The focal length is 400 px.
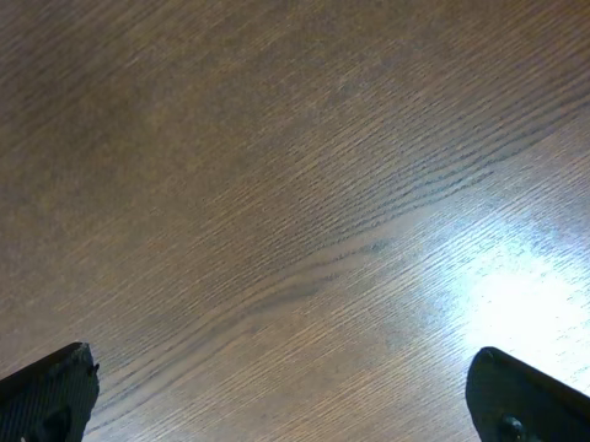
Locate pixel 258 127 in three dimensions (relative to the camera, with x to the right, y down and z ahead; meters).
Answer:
(-0.021, -0.054, 0.229)

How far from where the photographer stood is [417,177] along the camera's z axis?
0.241 m

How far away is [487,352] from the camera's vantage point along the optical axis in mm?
90

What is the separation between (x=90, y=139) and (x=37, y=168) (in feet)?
0.118

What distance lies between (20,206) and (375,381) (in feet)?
0.807

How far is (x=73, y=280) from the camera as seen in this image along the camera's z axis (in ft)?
0.781

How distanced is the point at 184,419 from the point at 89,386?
19.4 cm

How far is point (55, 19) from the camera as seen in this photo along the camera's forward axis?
210mm

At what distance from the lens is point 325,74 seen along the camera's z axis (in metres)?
0.226

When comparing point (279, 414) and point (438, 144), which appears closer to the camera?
point (438, 144)

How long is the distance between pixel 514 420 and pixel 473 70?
20.6 cm

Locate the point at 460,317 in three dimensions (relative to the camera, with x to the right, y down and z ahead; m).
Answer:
(0.106, 0.062, 0.260)

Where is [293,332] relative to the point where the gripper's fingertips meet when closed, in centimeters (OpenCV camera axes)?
(0.2, 3.6, 15.9)

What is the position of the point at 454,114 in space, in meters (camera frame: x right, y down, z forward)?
(0.093, -0.062, 0.235)

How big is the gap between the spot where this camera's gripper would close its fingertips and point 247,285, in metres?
0.154

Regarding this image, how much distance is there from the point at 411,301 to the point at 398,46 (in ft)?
0.504

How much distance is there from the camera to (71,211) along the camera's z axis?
0.756ft

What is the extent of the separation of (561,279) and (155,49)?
28.5 cm

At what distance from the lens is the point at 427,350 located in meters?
0.263

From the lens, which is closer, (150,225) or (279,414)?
(150,225)

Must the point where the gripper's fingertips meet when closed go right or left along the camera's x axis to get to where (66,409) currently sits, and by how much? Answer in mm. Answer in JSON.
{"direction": "left", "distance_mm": 44}

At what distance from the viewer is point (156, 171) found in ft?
0.753

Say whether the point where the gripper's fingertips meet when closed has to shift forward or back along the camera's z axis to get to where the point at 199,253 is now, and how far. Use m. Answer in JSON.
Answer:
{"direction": "forward", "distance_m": 0.145}

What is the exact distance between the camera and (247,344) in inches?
9.99
